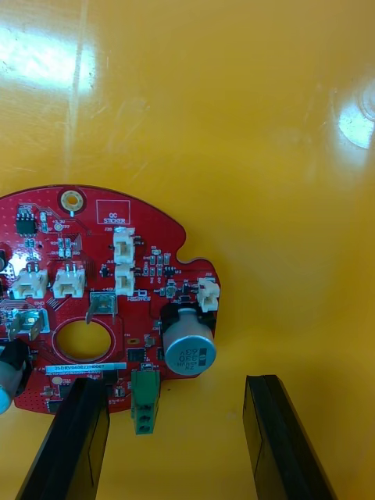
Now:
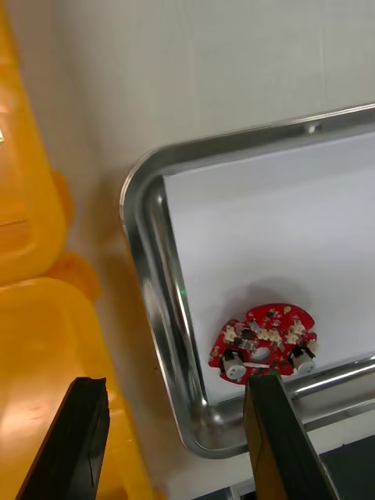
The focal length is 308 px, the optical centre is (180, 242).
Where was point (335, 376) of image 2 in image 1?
out of view
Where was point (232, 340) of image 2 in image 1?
out of view
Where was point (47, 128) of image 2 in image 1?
out of view
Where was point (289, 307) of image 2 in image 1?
out of view
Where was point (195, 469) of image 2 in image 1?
out of view
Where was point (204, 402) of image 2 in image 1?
out of view
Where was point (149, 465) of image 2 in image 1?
out of view
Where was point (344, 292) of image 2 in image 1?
out of view
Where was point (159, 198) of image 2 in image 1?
out of view
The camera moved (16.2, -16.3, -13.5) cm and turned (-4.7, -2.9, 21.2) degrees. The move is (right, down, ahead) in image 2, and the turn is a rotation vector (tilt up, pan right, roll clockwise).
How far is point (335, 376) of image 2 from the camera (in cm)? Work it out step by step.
Same point in image 1: out of view, so can't triangulate
Depth ≈ 28.6 cm
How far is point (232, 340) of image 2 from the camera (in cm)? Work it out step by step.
Same point in image 1: out of view, so can't triangulate
Depth ≈ 24.1 cm
